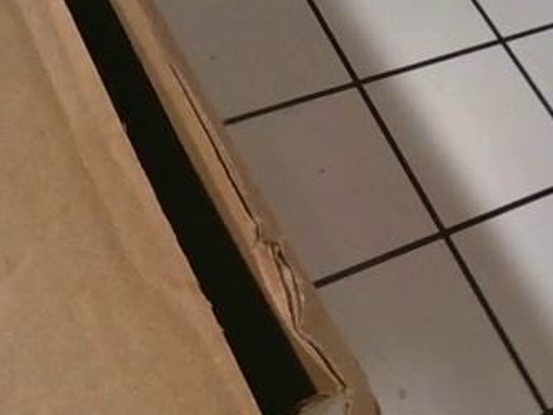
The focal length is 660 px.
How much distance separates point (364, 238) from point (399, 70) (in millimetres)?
109

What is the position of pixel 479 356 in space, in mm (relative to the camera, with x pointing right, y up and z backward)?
(95, -70, -298)

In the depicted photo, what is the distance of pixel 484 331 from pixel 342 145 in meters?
0.12

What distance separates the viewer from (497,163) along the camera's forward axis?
349mm

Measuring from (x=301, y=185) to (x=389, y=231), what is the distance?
0.05 meters

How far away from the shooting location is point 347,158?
34.3 cm

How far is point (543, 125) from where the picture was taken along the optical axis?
0.36 meters

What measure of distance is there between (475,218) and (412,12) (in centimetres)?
14.0

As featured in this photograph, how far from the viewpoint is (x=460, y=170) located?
345mm

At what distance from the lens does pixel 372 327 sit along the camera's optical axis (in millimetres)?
301

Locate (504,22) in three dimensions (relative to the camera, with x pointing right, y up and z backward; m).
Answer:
(0.141, 0.115, -0.397)

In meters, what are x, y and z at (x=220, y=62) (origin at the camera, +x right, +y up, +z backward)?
(-0.030, 0.079, -0.366)

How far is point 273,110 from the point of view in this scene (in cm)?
35.3

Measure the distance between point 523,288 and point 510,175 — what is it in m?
0.07

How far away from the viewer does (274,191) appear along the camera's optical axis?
331mm

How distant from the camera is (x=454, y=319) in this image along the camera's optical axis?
1.002ft

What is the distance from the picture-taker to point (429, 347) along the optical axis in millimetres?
298

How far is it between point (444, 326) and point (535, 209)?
0.09 meters
